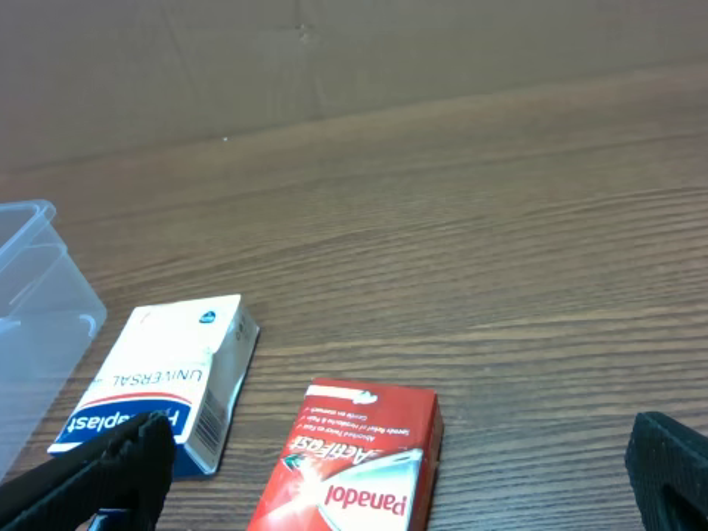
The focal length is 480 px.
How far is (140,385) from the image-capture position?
0.908 feet

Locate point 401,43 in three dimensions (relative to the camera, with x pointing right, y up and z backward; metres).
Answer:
(0.056, 0.258, -0.550)

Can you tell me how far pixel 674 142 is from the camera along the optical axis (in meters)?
0.41

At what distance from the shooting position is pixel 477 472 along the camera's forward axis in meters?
0.23

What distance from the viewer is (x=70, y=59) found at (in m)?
0.60

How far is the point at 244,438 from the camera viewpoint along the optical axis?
0.919ft

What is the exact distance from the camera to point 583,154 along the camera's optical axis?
0.43m

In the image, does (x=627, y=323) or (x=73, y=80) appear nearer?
(x=627, y=323)

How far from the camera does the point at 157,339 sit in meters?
0.30

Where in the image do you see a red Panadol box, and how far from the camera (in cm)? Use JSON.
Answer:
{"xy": [354, 460], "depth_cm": 21.3}

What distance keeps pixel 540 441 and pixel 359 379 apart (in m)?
0.11

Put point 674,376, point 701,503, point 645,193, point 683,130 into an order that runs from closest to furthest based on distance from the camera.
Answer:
point 701,503
point 674,376
point 645,193
point 683,130

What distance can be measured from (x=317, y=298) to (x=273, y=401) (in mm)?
88

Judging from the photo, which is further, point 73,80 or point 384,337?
point 73,80

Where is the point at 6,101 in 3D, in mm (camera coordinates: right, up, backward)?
(-437, 208, -637)

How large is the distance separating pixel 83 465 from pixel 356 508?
0.15 meters

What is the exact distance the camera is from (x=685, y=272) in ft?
0.97

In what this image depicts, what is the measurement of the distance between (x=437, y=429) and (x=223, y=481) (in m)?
0.12

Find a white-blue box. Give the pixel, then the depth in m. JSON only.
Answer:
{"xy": [161, 385], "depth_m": 0.273}
